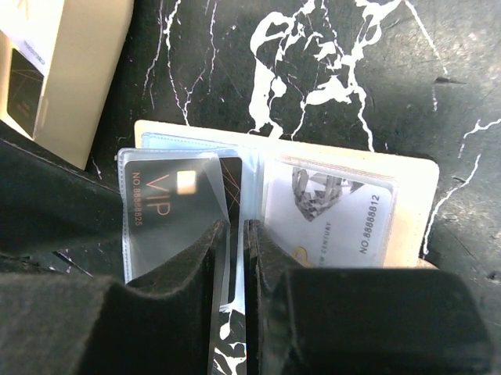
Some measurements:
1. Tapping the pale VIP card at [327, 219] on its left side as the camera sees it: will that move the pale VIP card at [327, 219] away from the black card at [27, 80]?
Yes.
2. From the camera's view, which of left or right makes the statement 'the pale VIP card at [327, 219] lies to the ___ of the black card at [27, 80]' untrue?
Left.
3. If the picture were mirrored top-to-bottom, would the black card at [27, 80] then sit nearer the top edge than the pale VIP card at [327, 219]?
No.
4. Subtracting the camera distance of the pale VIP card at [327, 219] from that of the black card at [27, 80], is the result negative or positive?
Positive.
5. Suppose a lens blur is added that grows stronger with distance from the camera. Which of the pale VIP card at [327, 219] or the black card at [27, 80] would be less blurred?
The pale VIP card.
